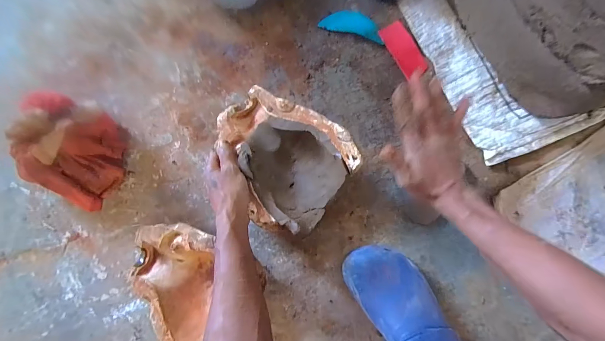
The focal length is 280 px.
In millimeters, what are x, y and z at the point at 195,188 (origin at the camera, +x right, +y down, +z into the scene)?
(-205, 34, 541)

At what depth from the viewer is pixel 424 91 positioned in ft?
1.336

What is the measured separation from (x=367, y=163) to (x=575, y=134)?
333mm

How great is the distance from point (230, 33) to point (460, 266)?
587 mm

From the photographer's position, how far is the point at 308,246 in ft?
1.670

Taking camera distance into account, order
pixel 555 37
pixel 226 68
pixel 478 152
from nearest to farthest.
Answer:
pixel 555 37
pixel 478 152
pixel 226 68

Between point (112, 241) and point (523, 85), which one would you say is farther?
point (112, 241)

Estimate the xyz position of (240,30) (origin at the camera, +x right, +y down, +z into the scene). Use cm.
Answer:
(-11.5, -26.1, 53.2)

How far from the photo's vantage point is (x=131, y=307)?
0.544 meters

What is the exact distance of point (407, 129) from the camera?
1.301 ft

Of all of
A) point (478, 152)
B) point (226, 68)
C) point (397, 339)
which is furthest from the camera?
point (226, 68)

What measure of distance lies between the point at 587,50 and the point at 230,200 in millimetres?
452

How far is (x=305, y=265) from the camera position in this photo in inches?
20.04

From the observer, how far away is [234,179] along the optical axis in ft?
1.384

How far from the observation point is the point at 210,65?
54.3 centimetres

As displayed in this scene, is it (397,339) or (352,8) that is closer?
(397,339)

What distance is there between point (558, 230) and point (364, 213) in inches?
11.93

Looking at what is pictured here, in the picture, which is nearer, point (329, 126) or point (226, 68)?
point (329, 126)

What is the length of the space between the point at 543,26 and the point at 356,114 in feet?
0.872

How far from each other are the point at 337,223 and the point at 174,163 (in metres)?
0.328

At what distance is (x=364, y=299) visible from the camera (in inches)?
17.37

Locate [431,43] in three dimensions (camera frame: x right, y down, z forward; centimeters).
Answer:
(22.1, -21.8, 48.8)

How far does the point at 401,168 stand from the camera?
40.6cm
